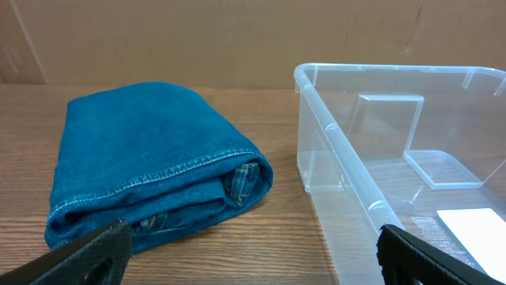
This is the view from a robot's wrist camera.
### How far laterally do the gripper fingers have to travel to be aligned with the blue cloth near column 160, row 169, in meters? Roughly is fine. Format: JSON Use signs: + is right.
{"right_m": -0.09}

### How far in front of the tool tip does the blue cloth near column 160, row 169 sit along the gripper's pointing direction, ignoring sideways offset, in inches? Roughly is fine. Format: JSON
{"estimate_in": 5}

